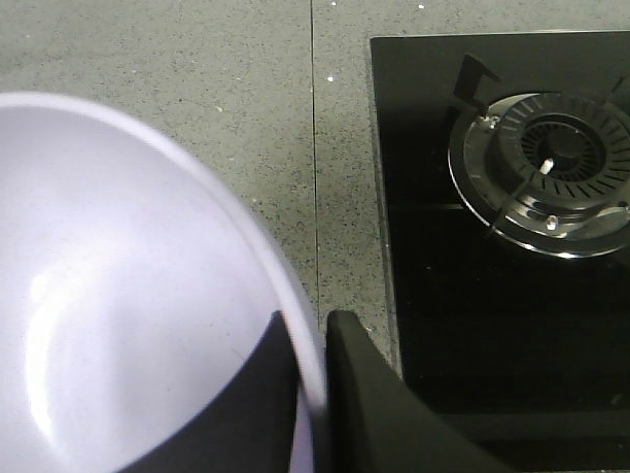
Query: depth check: pixel (408, 156) beyond pixel (18, 322)?
1) Yes
2) No
Result: 1
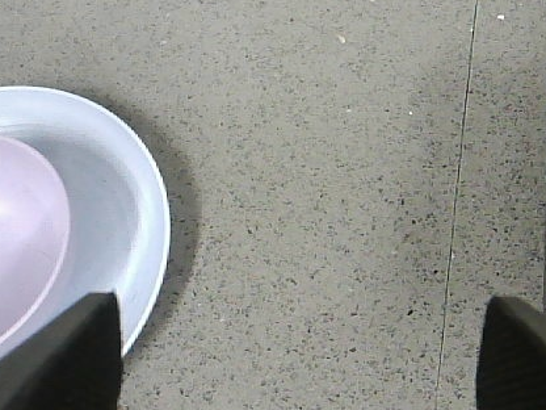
Query: depth check: pixel (33, 367) beyond pixel (150, 313)?
1) Yes
2) No
Result: 2
